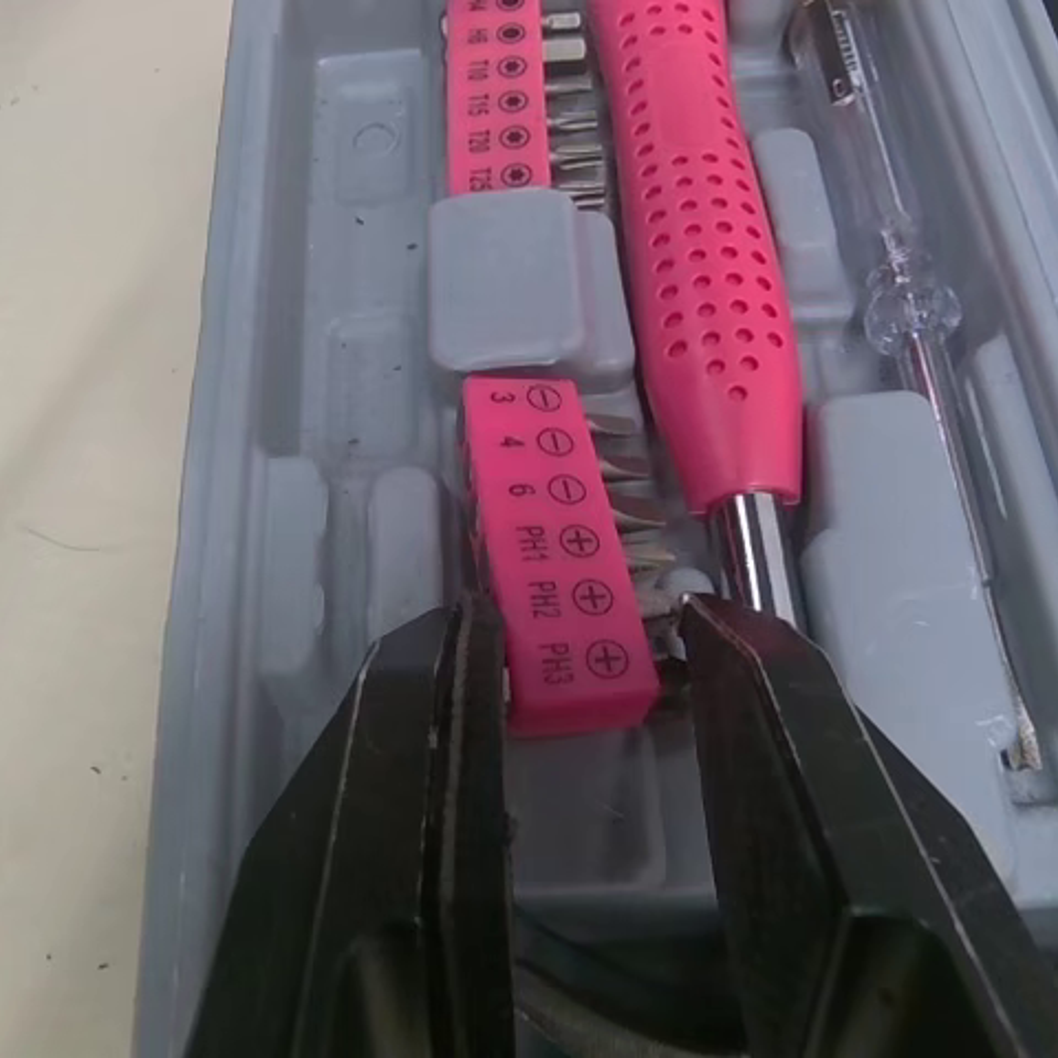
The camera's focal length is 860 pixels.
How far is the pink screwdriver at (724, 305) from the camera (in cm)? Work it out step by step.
Real size: about 2.1 cm
Edge pixels: (636, 320), (786, 295)
Size in pixels = sqrt((786 - 636)^2 + (320 - 295)^2) = 152 px
Distance = focal length * real size / size in pixels = 860 * 2.1 / 152 = 11.9 cm
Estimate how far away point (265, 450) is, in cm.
11.3
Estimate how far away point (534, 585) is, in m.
0.10
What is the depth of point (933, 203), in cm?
12.7
